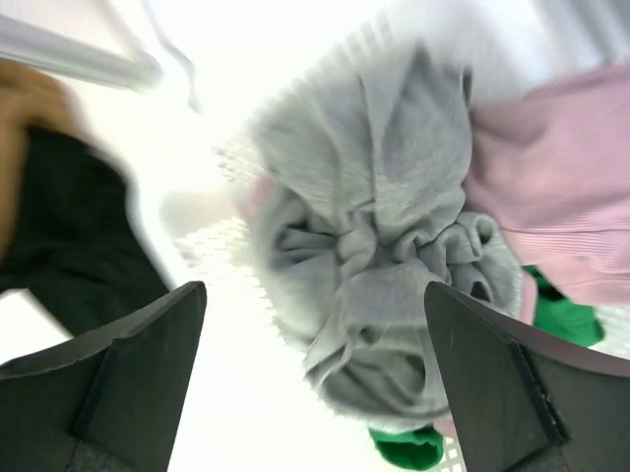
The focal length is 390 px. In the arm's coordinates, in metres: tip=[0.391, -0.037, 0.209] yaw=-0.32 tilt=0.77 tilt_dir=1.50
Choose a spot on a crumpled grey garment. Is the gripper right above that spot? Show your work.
Crumpled grey garment: pixel (394, 246)
Going straight down, the gripper lands at: (348, 255)
Offset right in the picture: about 0.027 m
Offset up in the picture: about 0.005 m
Picture right, in the arm's axes = (cos(yaw), sin(yaw)) = (cos(-0.32), sin(-0.32)) = (0.949, -0.315)
Picture up, in the arm's axes = (-sin(yaw), cos(yaw)) = (0.315, 0.949)
Move = offset right * picture right + offset up * picture up = 0.027 * (0.949, -0.315) + 0.005 * (0.315, 0.949) = (0.027, -0.004) m
New position = tip + move = (0.391, -0.037) + (0.027, -0.004) = (0.418, -0.041) m
Length of the move = sqrt(0.027^2 + (-0.004)^2) = 0.027 m
Lined up (within 0.02 m)? 0.027 >= 0.02, so no
